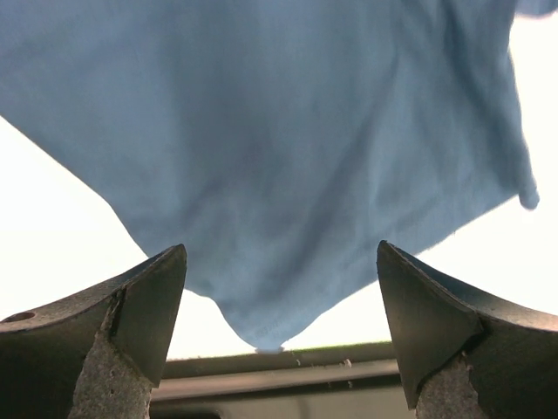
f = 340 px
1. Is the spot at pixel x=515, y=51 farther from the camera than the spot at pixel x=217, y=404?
nope
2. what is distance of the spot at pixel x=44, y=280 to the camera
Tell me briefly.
18.7 cm.
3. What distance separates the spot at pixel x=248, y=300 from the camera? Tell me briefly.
About 18.6 cm.
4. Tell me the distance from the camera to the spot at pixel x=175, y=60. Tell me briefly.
Maybe 13.8 cm.
